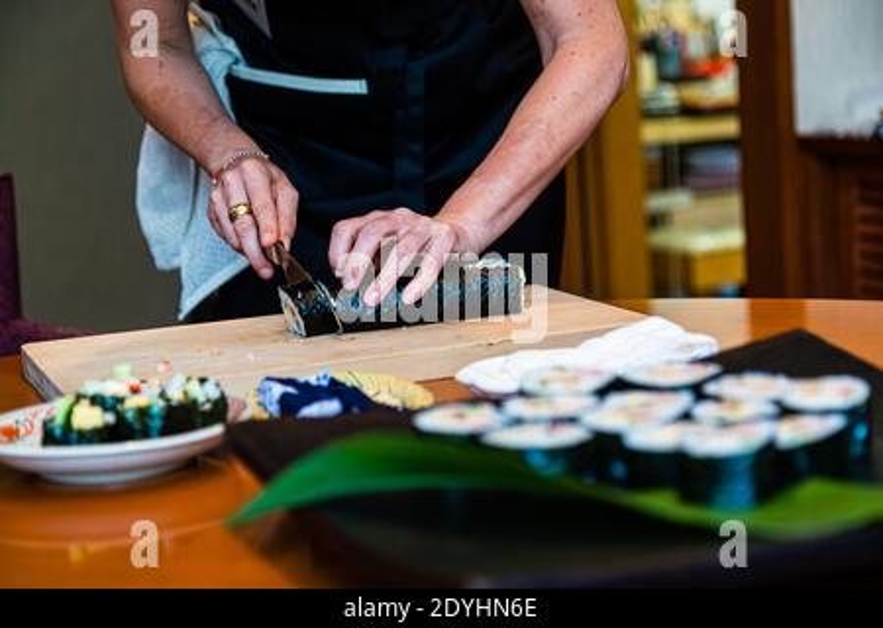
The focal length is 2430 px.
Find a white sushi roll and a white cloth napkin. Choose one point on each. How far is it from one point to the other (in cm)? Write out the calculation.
White sushi roll: pixel (546, 446), depth ≈ 121.0 cm
White cloth napkin: pixel (593, 356), depth ≈ 158.1 cm
Offset across the image ≈ 6.1 cm
Depth offset = 158.1 - 121.0 = 37.1 cm
Total distance = √(offset across the image² + depth offset²) = √(6.1² + 37.1²) = 37.6 cm
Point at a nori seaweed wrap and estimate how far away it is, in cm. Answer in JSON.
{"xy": [393, 311], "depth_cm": 180.1}
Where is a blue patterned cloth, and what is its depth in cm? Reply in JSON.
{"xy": [311, 397], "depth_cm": 146.7}
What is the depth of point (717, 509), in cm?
117.3
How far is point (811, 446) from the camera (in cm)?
119.7
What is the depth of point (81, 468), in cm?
140.3
